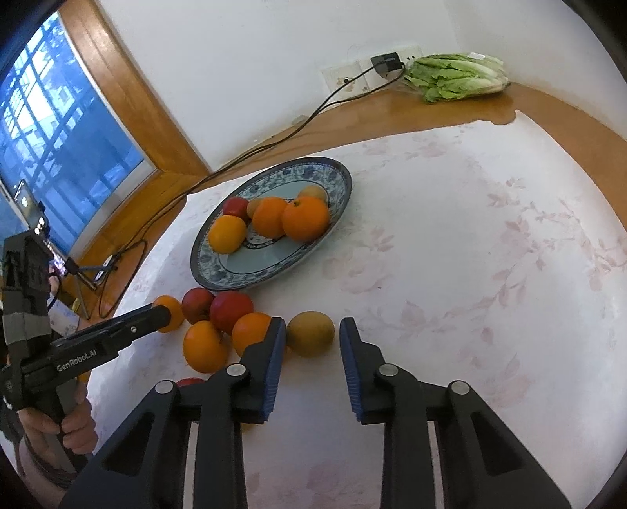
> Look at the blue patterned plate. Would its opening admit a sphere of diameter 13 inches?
No
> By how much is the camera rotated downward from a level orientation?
42 deg
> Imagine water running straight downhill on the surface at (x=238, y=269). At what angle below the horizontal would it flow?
5 deg
